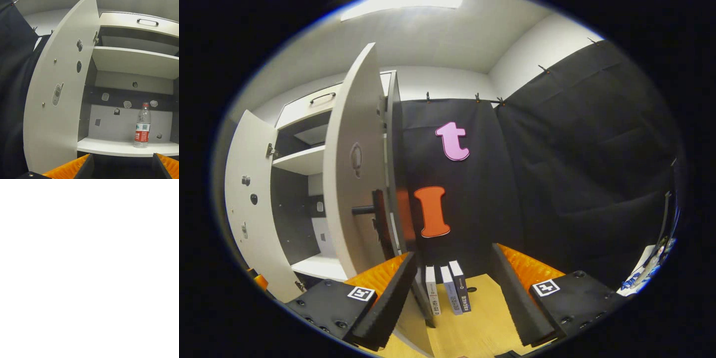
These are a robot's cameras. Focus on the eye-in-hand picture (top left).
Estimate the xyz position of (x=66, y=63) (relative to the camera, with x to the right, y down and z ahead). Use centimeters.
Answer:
(-6.1, -7.5, 29.9)

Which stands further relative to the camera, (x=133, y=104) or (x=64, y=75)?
(x=133, y=104)

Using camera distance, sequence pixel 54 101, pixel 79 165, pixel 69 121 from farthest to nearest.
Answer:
pixel 69 121 → pixel 54 101 → pixel 79 165

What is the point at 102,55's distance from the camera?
21.36 inches

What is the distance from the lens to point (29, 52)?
40.20 inches

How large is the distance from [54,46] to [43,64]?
2.05 inches

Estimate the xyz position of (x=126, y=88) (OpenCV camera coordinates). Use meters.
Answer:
(0.216, -0.010, 0.680)

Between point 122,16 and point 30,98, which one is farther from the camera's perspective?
point 122,16

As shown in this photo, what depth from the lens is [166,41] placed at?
483 mm

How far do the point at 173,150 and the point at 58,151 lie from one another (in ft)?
1.46

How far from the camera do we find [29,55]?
1027 millimetres

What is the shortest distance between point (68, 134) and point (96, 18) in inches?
20.39

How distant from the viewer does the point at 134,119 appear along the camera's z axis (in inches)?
25.00

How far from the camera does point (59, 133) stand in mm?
284

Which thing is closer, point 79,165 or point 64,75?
point 79,165

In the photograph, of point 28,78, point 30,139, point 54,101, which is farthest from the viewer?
point 28,78

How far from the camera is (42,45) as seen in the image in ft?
3.49

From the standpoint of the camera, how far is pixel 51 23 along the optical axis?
4.638ft

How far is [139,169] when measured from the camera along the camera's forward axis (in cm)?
48.9

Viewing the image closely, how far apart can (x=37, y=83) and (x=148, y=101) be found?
61.6 centimetres

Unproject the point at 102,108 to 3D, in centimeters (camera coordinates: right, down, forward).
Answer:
(7.6, 12.8, 69.2)

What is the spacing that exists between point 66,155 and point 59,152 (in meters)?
0.05

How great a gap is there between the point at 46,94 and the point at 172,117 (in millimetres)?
681
